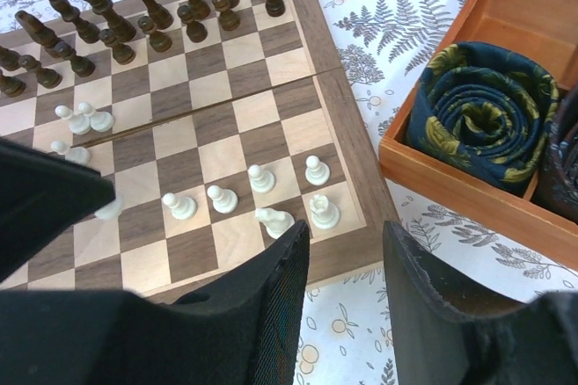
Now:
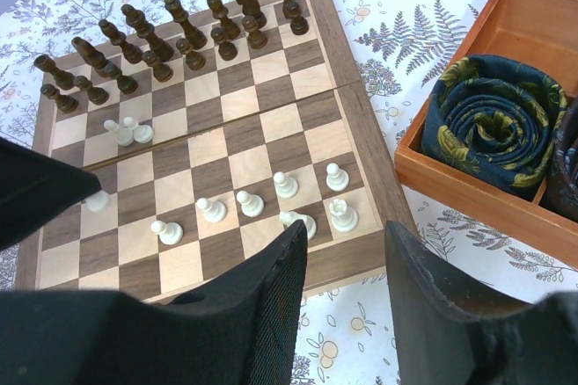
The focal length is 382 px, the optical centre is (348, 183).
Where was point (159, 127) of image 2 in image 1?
[120, 115]
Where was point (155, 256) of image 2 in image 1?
[116, 257]
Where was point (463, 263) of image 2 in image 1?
[450, 260]
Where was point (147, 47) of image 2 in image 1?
[105, 25]
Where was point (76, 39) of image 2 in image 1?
[20, 13]
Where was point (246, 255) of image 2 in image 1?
[221, 255]
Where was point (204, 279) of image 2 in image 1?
[173, 282]
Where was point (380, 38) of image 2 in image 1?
[361, 22]
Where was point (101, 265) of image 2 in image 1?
[54, 268]
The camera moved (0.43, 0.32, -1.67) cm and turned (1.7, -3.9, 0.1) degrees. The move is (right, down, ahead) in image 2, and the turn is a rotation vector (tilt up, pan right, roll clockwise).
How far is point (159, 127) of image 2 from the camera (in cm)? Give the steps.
Same point in image 1: (120, 115)
Lens distortion: small
With the camera's turn undone = (120, 115) rotated by (-1.7, 3.9, -0.1) degrees = (155, 129)
Parallax in x = 155 - 159 = -4 px, too small to triangulate
Depth by eye ≈ 31.4 cm
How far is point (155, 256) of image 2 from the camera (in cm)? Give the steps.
Same point in image 1: (116, 257)
Lens distortion: small
With the camera's turn undone = (116, 257) rotated by (-1.7, 3.9, -0.1) degrees = (149, 266)
Parallax in y = 266 - 256 = 10 px
Pixels from centre = 266 - 183 = 83 px
Depth = (focal length · move down - pixels from centre · move ahead) / parallax = (382 · 0.32 - 83 · (-1.67)) / 10 = (122.24 - (-138.61)) / 10 = 260.85 / 10 = 26.1 cm
